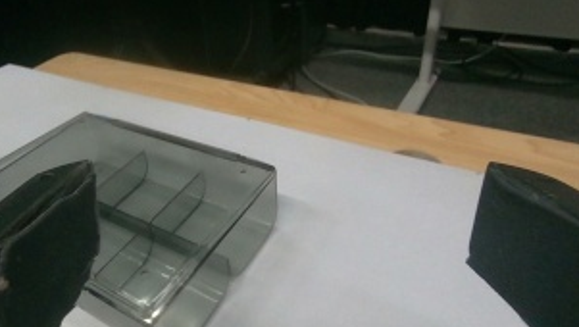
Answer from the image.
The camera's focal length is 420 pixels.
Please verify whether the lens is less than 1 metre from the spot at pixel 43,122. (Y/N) Y
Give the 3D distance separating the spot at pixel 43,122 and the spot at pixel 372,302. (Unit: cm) 37
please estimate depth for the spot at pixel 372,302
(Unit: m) 0.24
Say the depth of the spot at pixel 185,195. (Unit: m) 0.30
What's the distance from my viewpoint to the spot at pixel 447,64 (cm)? 181
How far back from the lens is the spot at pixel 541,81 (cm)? 172
